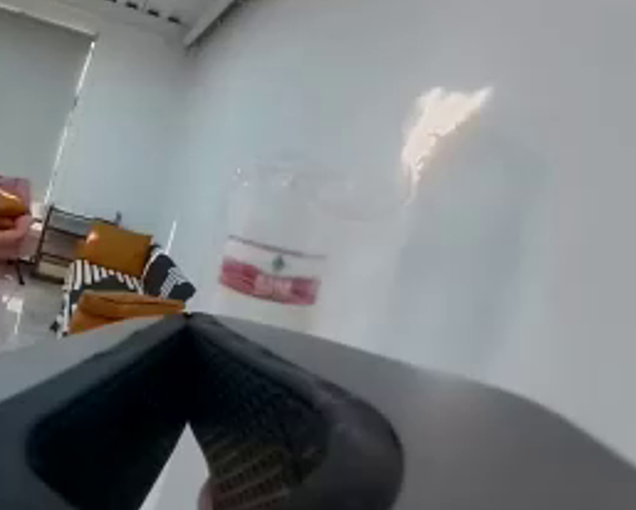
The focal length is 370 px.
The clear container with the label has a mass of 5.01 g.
> What's the z-distance of the bottle at (278, 251) from the camera? In m, please. Return JSON.
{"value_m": 0.72}
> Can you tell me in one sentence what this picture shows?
A dark gripper reaches toward a clear container with a red and white label, set against a pale surface, with furniture visible in the room behind.
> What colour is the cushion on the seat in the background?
Orange-brown
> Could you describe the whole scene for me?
The view is tilted and slightly blurry, with a dark gripper across the bottom and a see-through, labelled container just beyond it against a pale background. On the left is a bright room with orange-brown cushions, black-and-white patterned fabric and a dark-framed rack. A bright patch of reflected light shows at the upper right.
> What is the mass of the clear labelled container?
The clear labelled container has a mass of 5.01 g.
